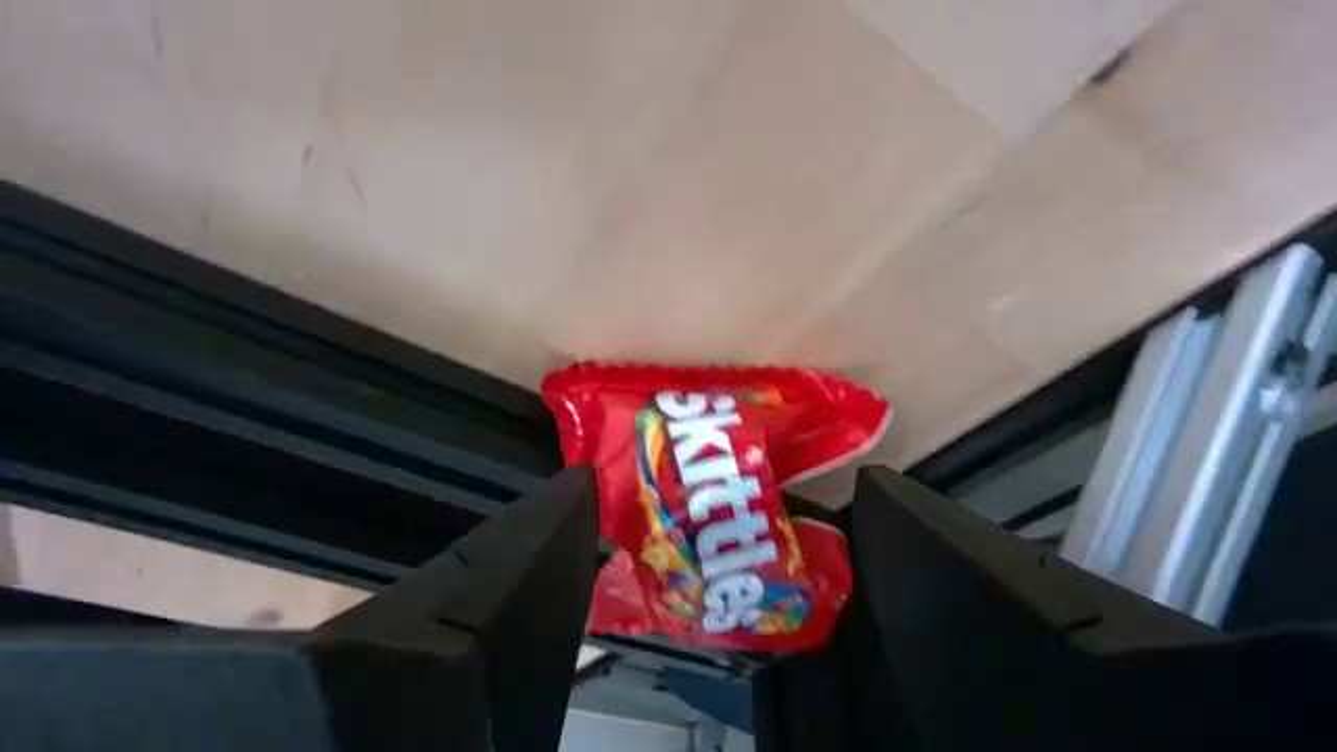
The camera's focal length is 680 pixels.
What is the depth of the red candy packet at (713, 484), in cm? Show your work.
Real size ≈ 5.4 cm
Opposite edges: (709, 649), (716, 365)
Size in the image = √((716 - 709)² + (649 - 365)²) = 284 px
Depth = focal length × real size / size in the image = 680 × 5.4 / 284 = 12.9 cm
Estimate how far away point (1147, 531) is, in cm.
11.5
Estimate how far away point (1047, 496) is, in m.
0.143
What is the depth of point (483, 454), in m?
0.131
